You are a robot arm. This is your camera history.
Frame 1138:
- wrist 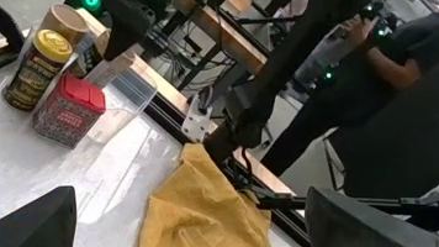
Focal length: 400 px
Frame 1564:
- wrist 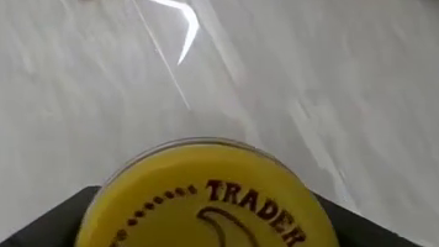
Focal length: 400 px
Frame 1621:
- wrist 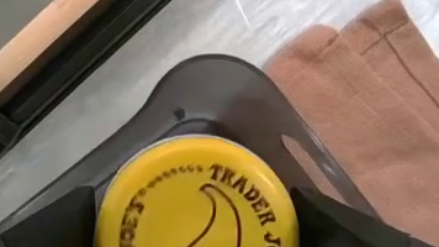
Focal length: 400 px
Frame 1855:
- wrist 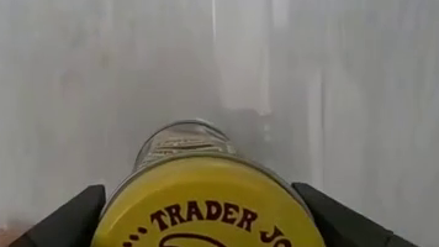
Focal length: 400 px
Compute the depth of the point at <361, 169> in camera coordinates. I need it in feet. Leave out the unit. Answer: 0.6
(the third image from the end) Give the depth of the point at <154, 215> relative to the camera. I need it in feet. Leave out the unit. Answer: 0.2
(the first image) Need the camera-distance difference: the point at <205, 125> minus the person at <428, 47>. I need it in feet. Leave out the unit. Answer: -3.2
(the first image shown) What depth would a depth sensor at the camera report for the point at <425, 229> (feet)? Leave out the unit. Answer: 2.5
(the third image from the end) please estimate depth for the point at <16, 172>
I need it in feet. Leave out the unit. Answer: 0.6
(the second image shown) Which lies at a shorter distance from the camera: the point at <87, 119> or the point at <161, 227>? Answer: point at <161, 227>
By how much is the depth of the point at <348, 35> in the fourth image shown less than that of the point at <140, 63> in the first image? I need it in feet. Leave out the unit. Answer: 2.3
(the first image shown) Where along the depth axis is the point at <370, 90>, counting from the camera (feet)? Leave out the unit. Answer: 6.4
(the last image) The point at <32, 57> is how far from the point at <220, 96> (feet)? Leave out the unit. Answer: 0.3
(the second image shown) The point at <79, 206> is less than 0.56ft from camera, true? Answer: yes
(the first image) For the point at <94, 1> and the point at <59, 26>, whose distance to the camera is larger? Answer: point at <94, 1>
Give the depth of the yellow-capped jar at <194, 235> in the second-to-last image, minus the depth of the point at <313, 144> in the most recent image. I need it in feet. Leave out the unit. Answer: -0.3
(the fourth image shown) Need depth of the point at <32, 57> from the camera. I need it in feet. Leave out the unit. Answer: 0.6
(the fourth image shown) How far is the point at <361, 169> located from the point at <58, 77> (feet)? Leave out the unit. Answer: 0.5
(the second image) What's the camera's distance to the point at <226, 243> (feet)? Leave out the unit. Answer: 0.2
